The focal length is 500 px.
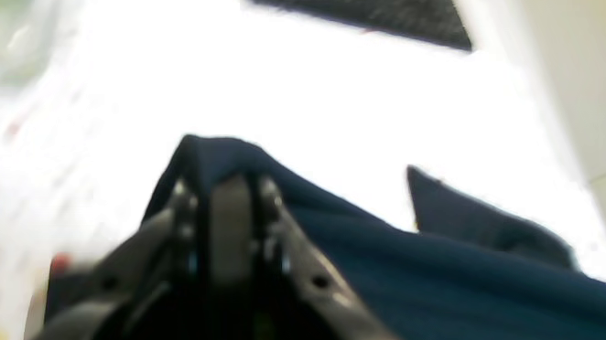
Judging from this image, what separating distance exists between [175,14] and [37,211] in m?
0.26

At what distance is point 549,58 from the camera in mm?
896

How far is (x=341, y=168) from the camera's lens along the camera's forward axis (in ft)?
1.67

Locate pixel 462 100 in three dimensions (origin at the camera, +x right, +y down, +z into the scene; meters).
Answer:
(0.199, -0.085, 0.699)

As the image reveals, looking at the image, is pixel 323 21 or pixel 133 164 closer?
pixel 133 164

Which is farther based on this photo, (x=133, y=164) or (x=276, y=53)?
(x=276, y=53)

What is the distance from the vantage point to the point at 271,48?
552mm

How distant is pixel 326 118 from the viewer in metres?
0.54

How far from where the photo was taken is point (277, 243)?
0.323ft

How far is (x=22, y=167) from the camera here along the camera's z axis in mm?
325

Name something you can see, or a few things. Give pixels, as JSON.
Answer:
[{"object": "t-shirt", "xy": [541, 331]}]

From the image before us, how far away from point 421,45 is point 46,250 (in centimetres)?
56.6

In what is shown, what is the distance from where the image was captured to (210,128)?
44.3 centimetres

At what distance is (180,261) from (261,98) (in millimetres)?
419

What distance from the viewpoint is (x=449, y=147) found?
24.60 inches

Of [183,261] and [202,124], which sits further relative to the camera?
[202,124]

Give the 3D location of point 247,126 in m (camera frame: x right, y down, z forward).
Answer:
(-0.053, -0.040, 0.471)

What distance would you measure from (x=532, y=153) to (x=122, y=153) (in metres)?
0.56
